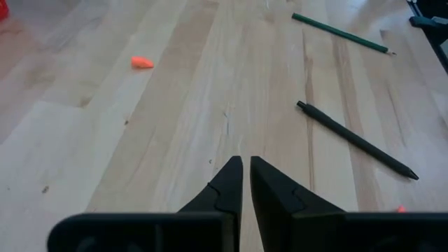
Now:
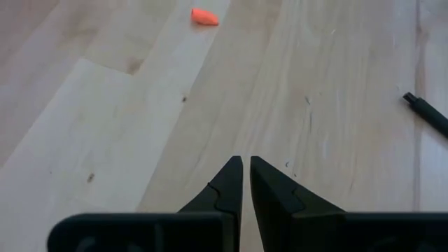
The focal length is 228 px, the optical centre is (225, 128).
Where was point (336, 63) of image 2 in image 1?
[246, 86]
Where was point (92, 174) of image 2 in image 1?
[47, 187]
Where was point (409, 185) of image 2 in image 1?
[306, 167]
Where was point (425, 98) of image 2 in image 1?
[313, 104]
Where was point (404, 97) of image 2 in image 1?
[298, 104]
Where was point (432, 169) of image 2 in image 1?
[322, 153]
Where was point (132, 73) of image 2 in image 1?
[83, 107]
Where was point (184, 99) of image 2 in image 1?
[126, 123]
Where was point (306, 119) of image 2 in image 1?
[224, 128]
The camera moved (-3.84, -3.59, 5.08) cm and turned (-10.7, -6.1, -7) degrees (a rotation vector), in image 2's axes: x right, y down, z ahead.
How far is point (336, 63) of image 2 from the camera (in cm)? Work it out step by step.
In image 1: (246, 86)
Lens distortion: small
Without the rotation = (246, 86) rotated by (10.7, 6.1, 7) degrees = (281, 43)
Parallax in x = 281 - 336 = -55 px
Pixels from centre = 281 - 225 = 56 px
Depth = (focal length * move right - pixels from centre * move ahead) / parallax = (228 * (-3.84) - 56 * 5.08) / (-55) = (-875.52 - 284.48) / (-55) = -1160 / (-55) = 21.1 cm
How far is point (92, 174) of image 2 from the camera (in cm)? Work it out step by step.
In image 1: (47, 187)
Lens distortion: small
Without the rotation = (47, 187) rotated by (10.7, 6.1, 7) degrees = (84, 122)
Parallax in y = 122 - 174 = -52 px
Pixels from centre = 122 - 128 = -6 px
Depth = (focal length * move down - pixels from centre * move ahead) / parallax = (228 * (-3.59) - (-6) * 5.08) / (-52) = (-818.52 - (-30.48)) / (-52) = -788.04 / (-52) = 15.2 cm
